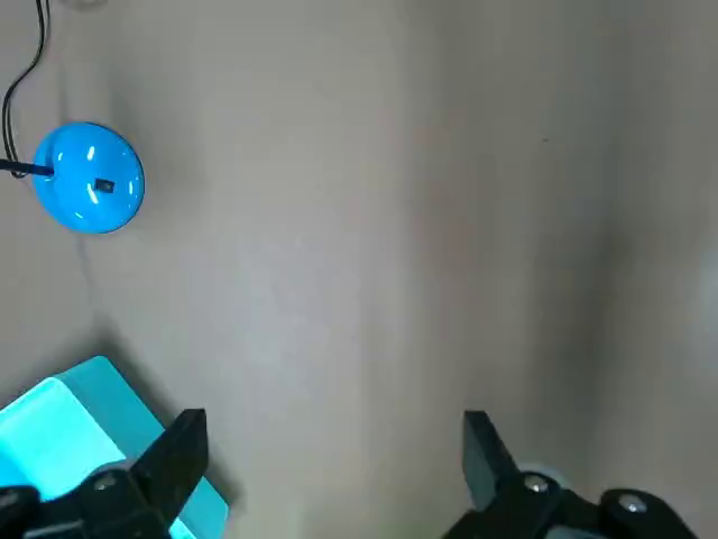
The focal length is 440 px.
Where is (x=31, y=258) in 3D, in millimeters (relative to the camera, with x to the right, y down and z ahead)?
(-449, -23, 588)

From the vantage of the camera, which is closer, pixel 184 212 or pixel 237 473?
pixel 184 212

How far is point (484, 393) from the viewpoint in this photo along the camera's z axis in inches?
24.55

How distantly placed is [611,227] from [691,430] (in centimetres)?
33.2

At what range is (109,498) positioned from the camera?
0.299 ft

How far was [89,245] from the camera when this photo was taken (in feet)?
1.920

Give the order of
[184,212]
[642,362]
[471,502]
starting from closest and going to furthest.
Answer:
[184,212] < [642,362] < [471,502]

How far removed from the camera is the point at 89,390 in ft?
1.798

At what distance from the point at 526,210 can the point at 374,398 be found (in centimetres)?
33.4

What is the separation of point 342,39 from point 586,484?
716 millimetres

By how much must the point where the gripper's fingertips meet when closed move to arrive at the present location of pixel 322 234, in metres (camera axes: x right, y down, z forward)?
(-0.043, -0.106, 0.427)

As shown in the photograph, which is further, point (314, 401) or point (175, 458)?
point (314, 401)

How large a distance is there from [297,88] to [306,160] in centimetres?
8.9

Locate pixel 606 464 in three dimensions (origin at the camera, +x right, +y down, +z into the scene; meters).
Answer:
(0.366, 0.281, 0.643)

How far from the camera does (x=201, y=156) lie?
564mm

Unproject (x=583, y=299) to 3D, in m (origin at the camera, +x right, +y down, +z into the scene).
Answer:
(0.308, 0.032, 0.599)

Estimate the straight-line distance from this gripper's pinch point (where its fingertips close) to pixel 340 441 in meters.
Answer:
0.519

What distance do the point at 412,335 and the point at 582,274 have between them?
0.811 feet

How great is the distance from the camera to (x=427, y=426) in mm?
632

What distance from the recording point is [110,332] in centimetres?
60.7

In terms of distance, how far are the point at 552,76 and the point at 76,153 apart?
1.982 ft

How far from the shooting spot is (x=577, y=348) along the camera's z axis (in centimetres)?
61.1

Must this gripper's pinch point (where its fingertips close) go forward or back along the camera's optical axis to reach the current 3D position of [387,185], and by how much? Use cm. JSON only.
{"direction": "forward", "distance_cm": 41.6}

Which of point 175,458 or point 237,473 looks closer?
point 175,458

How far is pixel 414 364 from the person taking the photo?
0.616 meters

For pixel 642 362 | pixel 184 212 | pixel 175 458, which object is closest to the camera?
pixel 175 458

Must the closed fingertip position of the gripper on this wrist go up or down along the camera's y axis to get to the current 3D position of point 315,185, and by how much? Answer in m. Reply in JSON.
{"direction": "up", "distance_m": 0.168}
